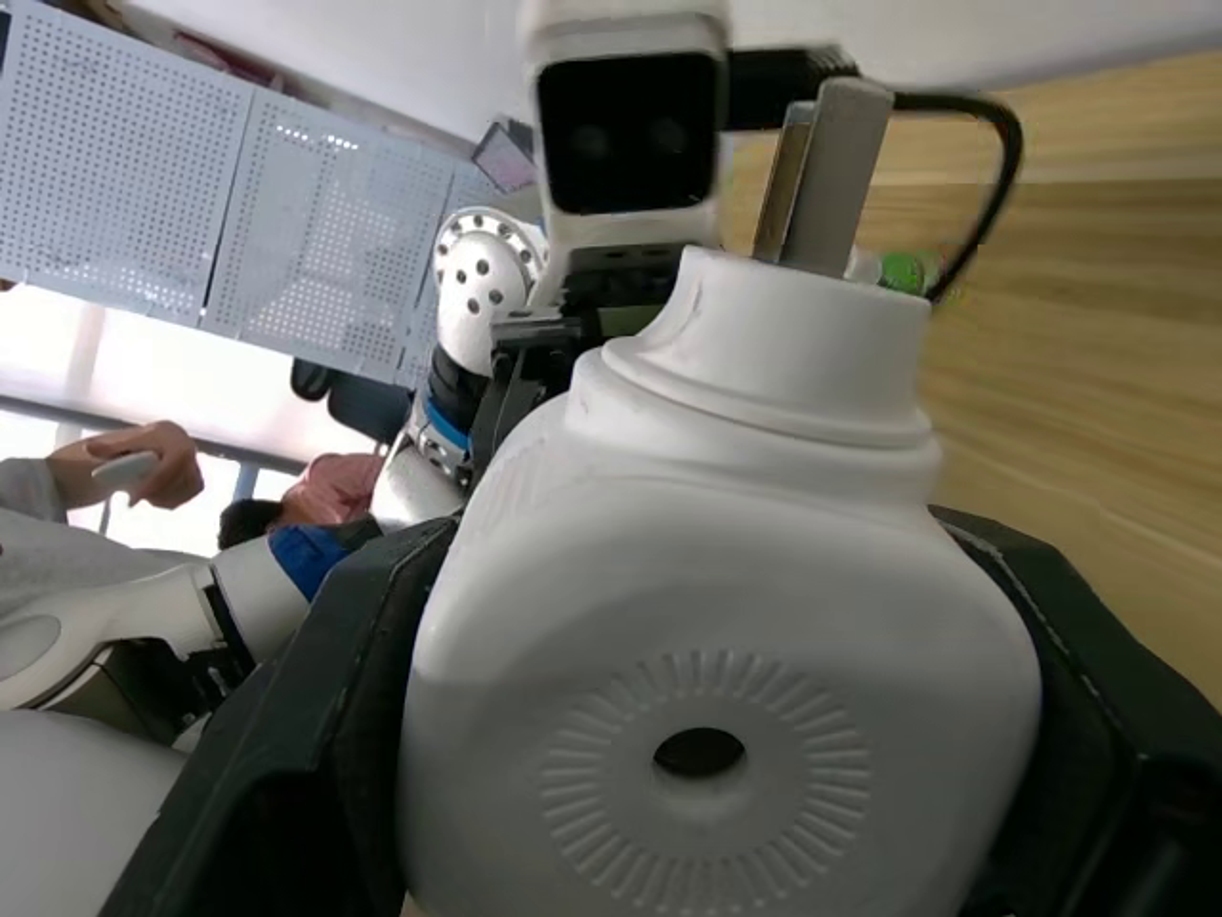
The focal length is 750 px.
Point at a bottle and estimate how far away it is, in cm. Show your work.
Location: (718, 682)
Edge pixels: (438, 582), (990, 582)
Size in pixels = 990 - 438 = 552 px
Real size: about 4.9 cm
Depth = focal length * real size / size in pixels = 750 * 4.9 / 552 = 6.7 cm
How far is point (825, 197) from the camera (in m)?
0.08
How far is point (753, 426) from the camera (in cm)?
6.5
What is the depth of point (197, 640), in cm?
31.2
